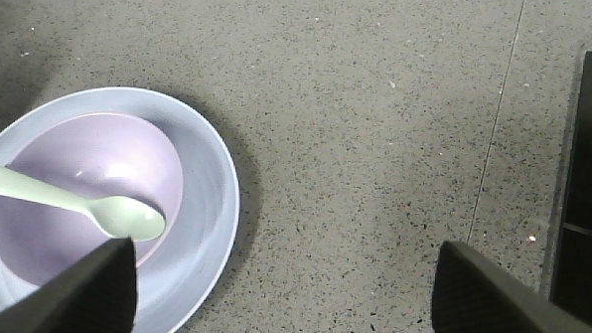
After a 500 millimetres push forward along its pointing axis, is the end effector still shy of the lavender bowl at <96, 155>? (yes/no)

no

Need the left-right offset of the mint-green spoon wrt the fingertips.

Close to 127 millimetres to the left.

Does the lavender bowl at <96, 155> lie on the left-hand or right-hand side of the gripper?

left

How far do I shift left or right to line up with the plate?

My estimate is 71 millimetres to the left.

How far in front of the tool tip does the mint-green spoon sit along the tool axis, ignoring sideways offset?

Something like 234 millimetres.

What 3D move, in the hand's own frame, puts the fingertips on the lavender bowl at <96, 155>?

It's 157 millimetres to the left, 75 millimetres down and 277 millimetres forward.

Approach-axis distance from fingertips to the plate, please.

Around 227 millimetres forward.

